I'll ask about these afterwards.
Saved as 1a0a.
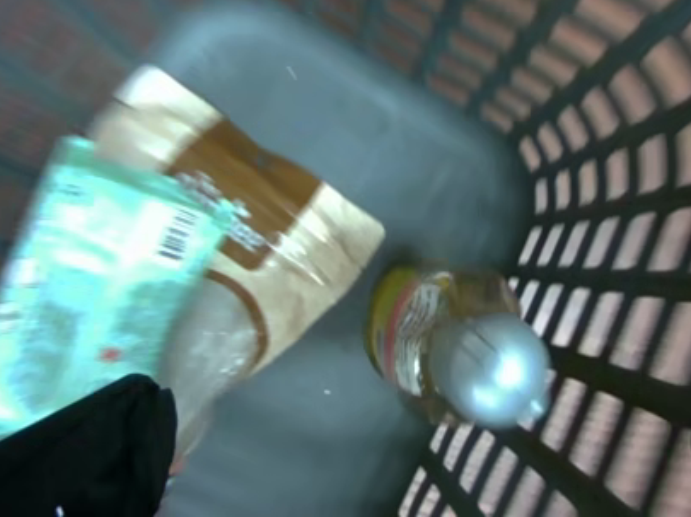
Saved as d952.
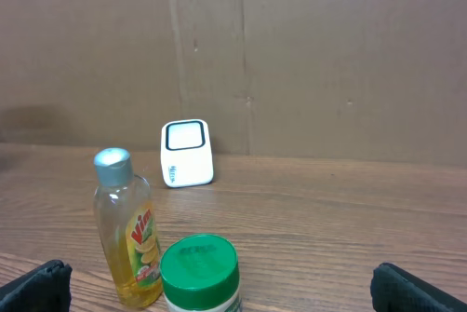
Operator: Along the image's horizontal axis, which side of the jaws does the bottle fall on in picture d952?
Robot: Left.
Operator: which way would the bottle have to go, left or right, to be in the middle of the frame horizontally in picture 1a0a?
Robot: Left.
